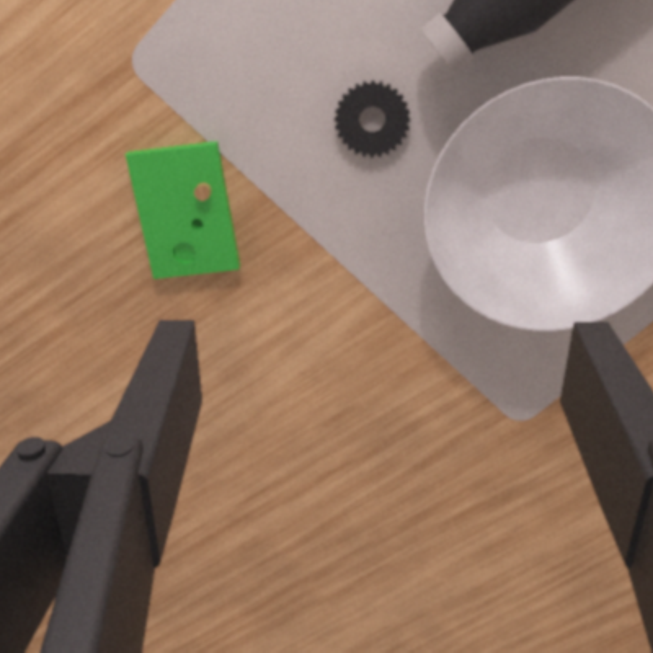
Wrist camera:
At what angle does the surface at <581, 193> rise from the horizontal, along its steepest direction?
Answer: 0 deg
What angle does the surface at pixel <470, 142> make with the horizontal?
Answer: 46 deg
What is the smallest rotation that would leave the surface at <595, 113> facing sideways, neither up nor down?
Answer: 45 deg
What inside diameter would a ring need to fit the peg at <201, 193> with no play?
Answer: 0.4 in
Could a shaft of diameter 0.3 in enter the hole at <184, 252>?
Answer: yes
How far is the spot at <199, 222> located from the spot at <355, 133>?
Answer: 4.4 in
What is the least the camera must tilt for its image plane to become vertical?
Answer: 64 deg
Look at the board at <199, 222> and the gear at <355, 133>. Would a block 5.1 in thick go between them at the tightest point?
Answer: no
